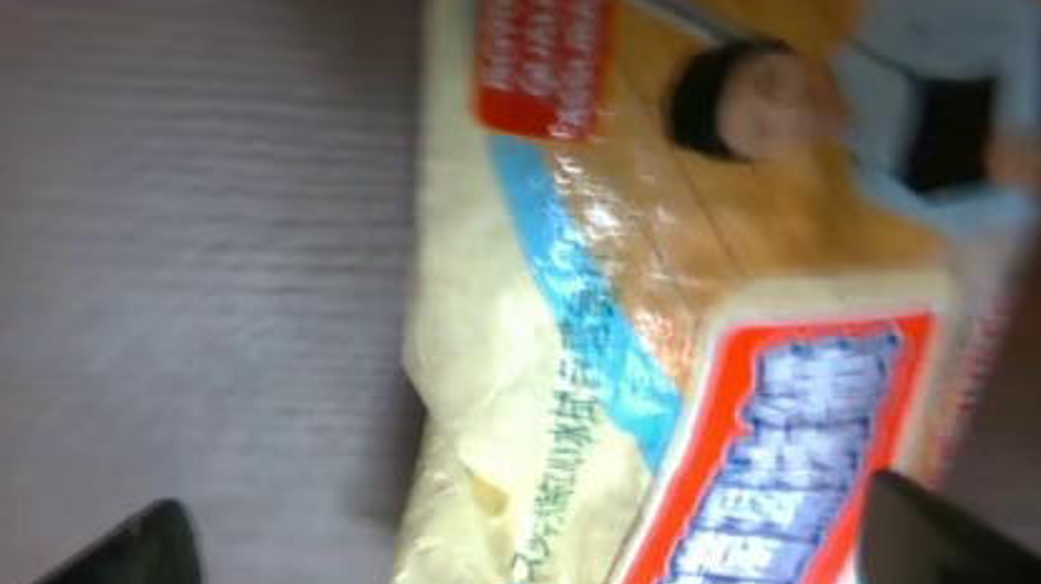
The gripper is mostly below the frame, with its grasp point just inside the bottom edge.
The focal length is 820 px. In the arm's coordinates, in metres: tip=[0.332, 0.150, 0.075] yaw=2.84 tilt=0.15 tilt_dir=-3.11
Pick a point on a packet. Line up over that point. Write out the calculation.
Packet: at (768, 51)
Going straight down, the gripper lands at: (471, 381)
Gap right in the image ≈ 0.041 m
Gap up in the image ≈ 0.053 m
Image right, in the arm's axes = (cos(yaw), sin(yaw)) = (cos(2.84), sin(2.84)) = (-0.955, 0.297)
Image up, in the arm's axes = (-sin(yaw), cos(yaw)) = (-0.297, -0.955)
Move = gap right × image right + gap up × image up = 0.041 × (-0.955, 0.297) + 0.053 × (-0.297, -0.955) = (-0.055, -0.038) m
New position = tip + move = (0.332, 0.150) + (-0.055, -0.038) = (0.277, 0.112) m
Distance to move = √((-0.055)² + (-0.038)²) = 0.067 m
Lined up to begin with (within 0.02 m)? 0.067 ≥ 0.02, so no
